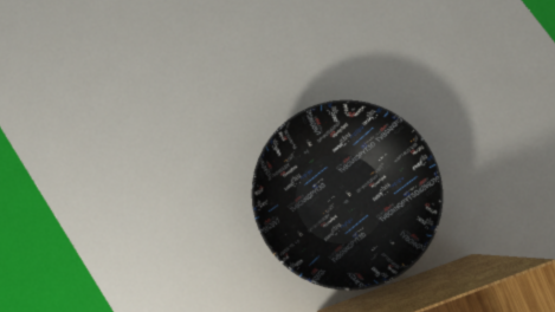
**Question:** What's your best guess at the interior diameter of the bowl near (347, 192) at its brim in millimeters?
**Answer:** 217 millimetres.

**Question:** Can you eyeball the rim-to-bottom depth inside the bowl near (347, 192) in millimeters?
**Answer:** 70 millimetres.

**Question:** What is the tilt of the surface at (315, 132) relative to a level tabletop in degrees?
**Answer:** 46°.

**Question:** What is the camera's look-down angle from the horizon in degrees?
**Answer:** 79°.

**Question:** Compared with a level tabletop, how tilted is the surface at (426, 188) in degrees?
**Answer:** 63°.

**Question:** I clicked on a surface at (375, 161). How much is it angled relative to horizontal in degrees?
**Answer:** 32°.

